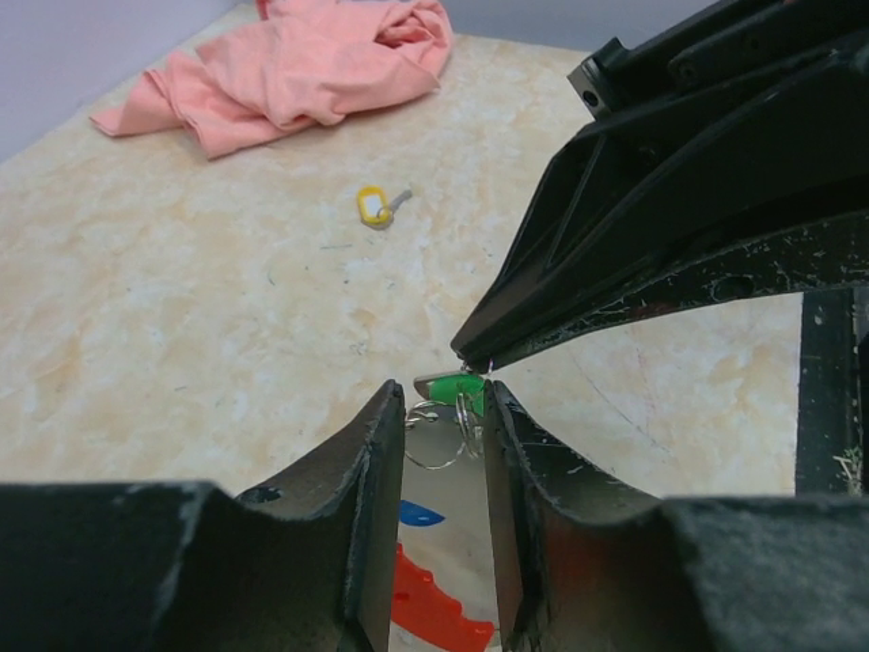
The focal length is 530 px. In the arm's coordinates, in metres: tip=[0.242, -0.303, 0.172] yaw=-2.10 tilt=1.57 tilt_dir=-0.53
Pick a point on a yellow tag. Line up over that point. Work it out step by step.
Yellow tag: pixel (372, 203)
Where the gripper would land: (473, 562)
Gap right in the image ≈ -0.074 m
Gap up in the image ≈ 0.279 m
Image right, in the arm's axes = (cos(yaw), sin(yaw)) = (cos(-2.10), sin(-2.10)) = (-0.505, -0.863)
Image up, in the arm's axes = (-sin(yaw), cos(yaw)) = (0.863, -0.505)
Move = gap right × image right + gap up × image up = -0.074 × (-0.505, -0.863) + 0.279 × (0.863, -0.505) = (0.278, -0.077) m
New position = tip + move = (0.242, -0.303) + (0.278, -0.077) = (0.520, -0.380) m
Distance to move = √(0.278² + (-0.077)²) = 0.288 m
Lined up before the move (within 0.02 m)? 0.288 ≥ 0.02, so no
